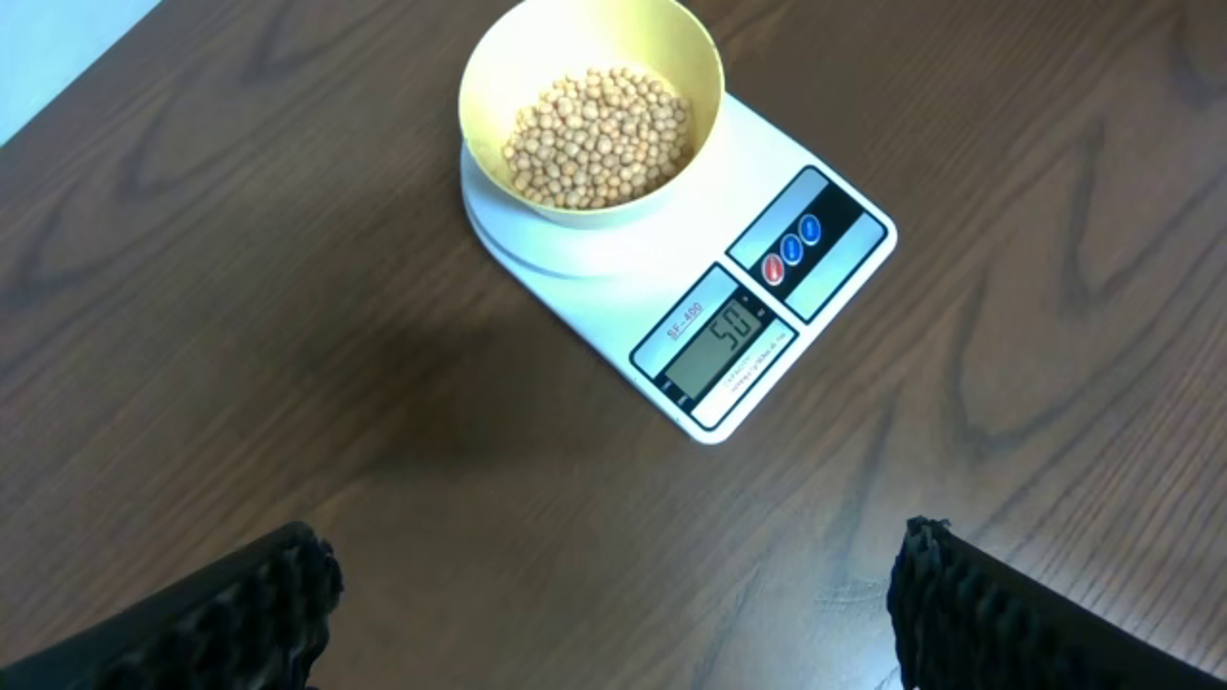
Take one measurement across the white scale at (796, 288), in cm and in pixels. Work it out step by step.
Physical size ≈ 15.0 cm
Edges: (570, 322), (755, 114)
Size in the image = √((755 − 570)² + (322 − 114)²) = 278 px
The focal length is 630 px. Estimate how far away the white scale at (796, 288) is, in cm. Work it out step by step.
Distance = focal length × physical size / size in the image = 630 × 15.0 / 278 = 34.0 cm
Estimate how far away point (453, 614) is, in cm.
30.4
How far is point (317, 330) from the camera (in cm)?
35.1
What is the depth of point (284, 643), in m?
0.090
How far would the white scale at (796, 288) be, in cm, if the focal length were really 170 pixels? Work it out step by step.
Distance = focal length × physical size / size in the image = 170 × 15.0 / 278 = 9.2 cm
